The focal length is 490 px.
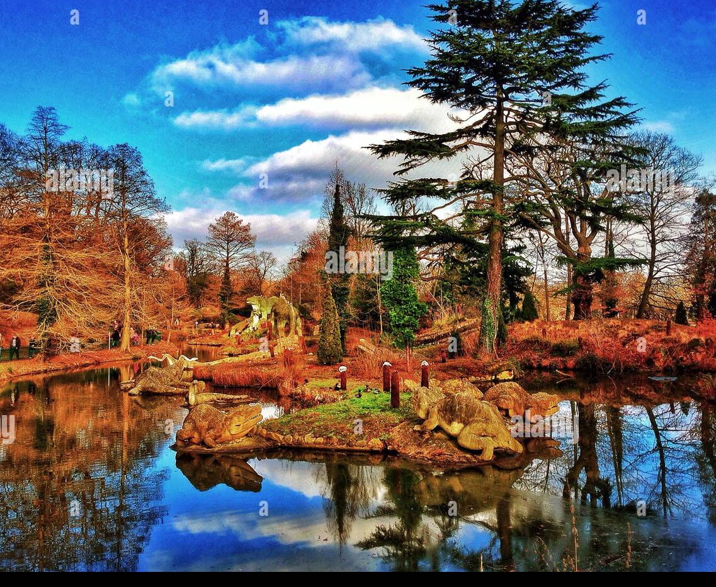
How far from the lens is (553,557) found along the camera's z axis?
609 centimetres

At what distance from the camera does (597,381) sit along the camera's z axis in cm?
1872

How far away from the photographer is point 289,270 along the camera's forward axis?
51.7 meters

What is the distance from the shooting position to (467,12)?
71.1 feet

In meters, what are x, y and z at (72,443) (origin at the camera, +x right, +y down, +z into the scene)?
(-6.86, 3.60, 11.75)

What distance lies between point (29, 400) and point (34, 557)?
1270cm

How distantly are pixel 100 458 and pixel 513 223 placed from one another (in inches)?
807

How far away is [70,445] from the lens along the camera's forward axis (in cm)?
1154

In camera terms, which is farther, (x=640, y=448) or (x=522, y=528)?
(x=640, y=448)

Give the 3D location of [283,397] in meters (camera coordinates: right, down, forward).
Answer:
(-2.68, 3.73, 17.45)

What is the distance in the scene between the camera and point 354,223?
1394 inches

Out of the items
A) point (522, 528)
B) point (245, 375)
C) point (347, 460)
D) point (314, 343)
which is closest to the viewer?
point (522, 528)

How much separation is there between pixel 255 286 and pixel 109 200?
24008 millimetres

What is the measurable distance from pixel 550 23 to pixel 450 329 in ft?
50.1

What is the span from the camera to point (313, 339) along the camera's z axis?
31589 millimetres

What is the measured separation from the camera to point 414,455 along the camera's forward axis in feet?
34.0

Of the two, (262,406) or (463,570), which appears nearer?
(463,570)

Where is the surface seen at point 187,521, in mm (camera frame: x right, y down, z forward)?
(-2612, 3509, 7503)

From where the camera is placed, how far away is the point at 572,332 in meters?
23.6

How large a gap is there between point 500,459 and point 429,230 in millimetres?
13930

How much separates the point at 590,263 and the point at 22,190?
2947 centimetres

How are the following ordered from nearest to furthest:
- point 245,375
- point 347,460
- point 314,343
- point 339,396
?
point 347,460 → point 339,396 → point 245,375 → point 314,343

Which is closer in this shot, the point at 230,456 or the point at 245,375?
the point at 230,456
